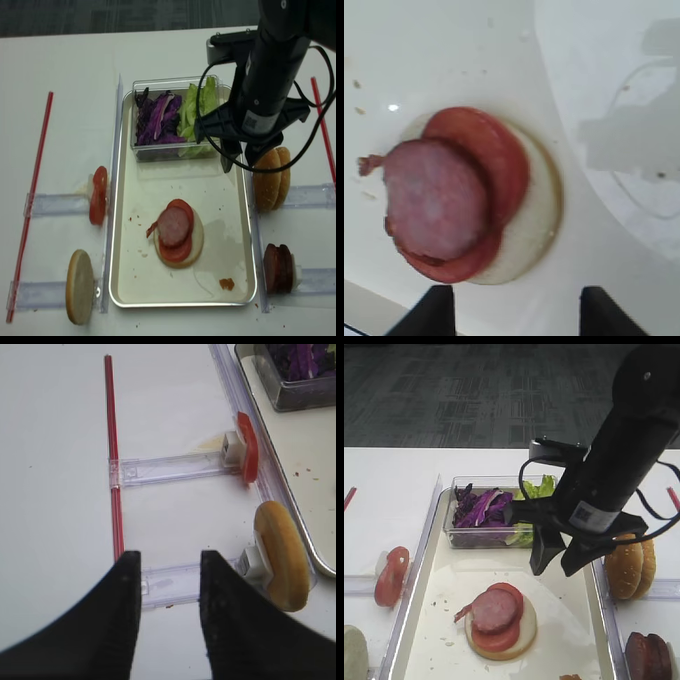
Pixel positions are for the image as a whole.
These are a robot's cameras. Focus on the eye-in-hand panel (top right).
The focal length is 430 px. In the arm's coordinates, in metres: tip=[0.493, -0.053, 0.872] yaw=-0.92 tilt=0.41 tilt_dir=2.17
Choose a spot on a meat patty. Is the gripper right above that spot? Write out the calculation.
Meat patty: at (438, 199)
Where the gripper would land: (600, 204)
Gap right in the image: about -0.063 m
Gap up in the image: about 0.006 m
Image right, in the arm's axes = (cos(yaw), sin(yaw)) = (cos(-0.92), sin(-0.92)) = (0.606, -0.796)
Image up, in the arm's axes = (-sin(yaw), cos(yaw)) = (0.796, 0.606)
Move = gap right * image right + gap up * image up = -0.063 * (0.606, -0.796) + 0.006 * (0.796, 0.606) = (-0.033, 0.054) m
New position = tip + move = (0.493, -0.053) + (-0.033, 0.054) = (0.460, 0.001) m
Length of the move = sqrt((-0.033)^2 + 0.054^2) = 0.063 m
Lined up (within 0.02 m)? 0.063 >= 0.02, so no
